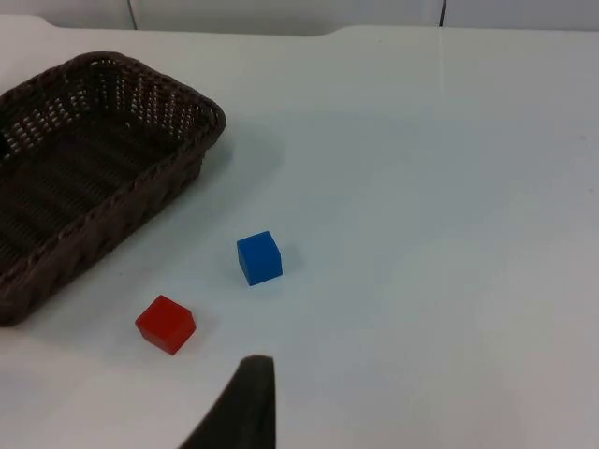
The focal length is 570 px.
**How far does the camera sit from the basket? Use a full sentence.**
Relative to the camera, the basket sits at a depth of 57.9 centimeters.

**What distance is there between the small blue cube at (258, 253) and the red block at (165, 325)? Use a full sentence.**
Measured in 3D, the distance from the small blue cube at (258, 253) to the red block at (165, 325) is 9.2 centimeters.

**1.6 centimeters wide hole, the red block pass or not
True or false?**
False.

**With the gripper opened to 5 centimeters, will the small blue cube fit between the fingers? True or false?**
True.

